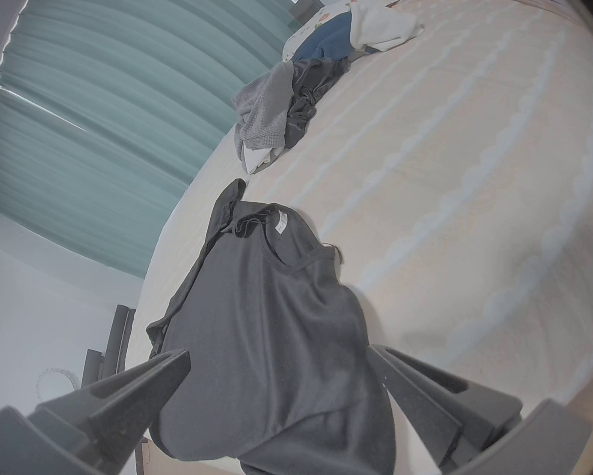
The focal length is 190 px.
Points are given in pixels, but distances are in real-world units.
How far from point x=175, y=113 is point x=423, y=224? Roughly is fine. They're about 67 inches apart.
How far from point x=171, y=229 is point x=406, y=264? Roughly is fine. They're about 46 inches apart.
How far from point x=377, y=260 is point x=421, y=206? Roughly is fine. They're about 2 inches apart.
